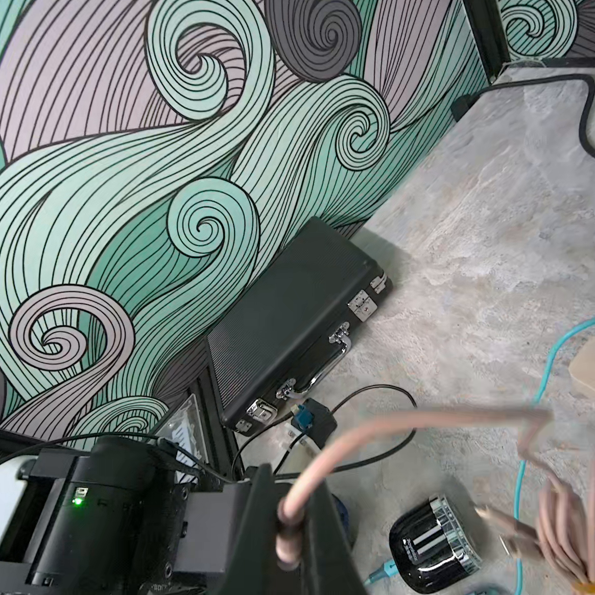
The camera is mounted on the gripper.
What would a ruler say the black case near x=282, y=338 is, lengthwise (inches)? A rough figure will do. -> about 11 inches
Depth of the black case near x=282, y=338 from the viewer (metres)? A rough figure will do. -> about 0.48 metres
